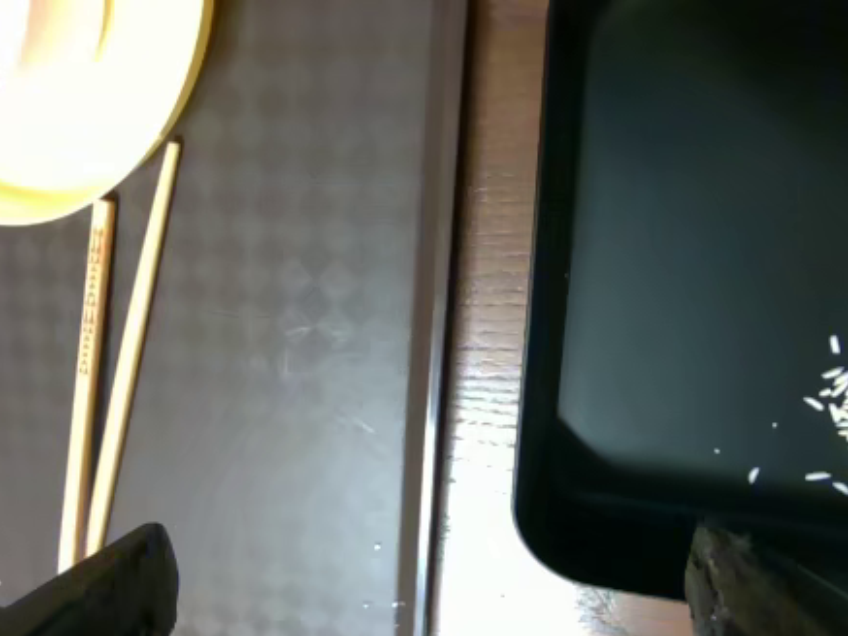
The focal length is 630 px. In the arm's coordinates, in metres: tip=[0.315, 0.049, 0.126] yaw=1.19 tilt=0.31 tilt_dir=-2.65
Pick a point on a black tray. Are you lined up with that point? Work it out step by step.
Black tray: pixel (759, 123)
Where the gripper would land: (513, 358)
Offset right in the image ≈ 0.071 m
Offset up in the image ≈ 0.078 m
Image right, in the arm's axes = (cos(yaw), sin(yaw)) = (cos(1.19), sin(1.19)) = (0.372, 0.928)
Image up, in the arm's axes = (-sin(yaw), cos(yaw)) = (-0.928, 0.372)
Move = offset right × image right + offset up × image up = 0.071 × (0.372, 0.928) + 0.078 × (-0.928, 0.372) = (-0.046, 0.095) m
Goal = tip + move = (0.315, 0.049) + (-0.046, 0.095) = (0.269, 0.144) m
Distance to move = √((-0.046)² + 0.095²) = 0.106 m
Lined up (within 0.02 m)? 0.106 ≥ 0.02, so no
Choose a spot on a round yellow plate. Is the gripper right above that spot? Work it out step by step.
Round yellow plate: pixel (65, 132)
Where the gripper would land: (513, 358)
Offset right in the image ≈ -0.172 m
Offset up in the image ≈ 0.081 m
Image right, in the arm's axes = (cos(yaw), sin(yaw)) = (cos(1.19), sin(1.19)) = (0.372, 0.928)
Image up, in the arm's axes = (-sin(yaw), cos(yaw)) = (-0.928, 0.372)
Move = offset right × image right + offset up × image up = -0.172 × (0.372, 0.928) + 0.081 × (-0.928, 0.372) = (-0.139, -0.129) m
Goal = tip + move = (0.315, 0.049) + (-0.139, -0.129) = (0.176, -0.080) m
Distance to move = √((-0.139)² + (-0.129)²) = 0.190 m
Lined up (within 0.02 m)? 0.190 ≥ 0.02, so no
